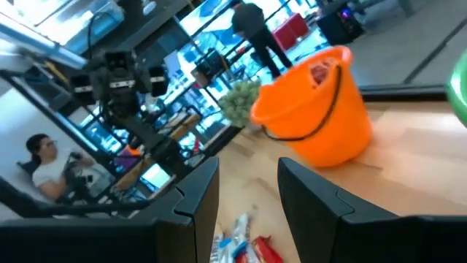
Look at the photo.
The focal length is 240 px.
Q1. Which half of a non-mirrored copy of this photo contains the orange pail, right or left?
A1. Right

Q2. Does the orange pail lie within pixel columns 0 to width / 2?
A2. No

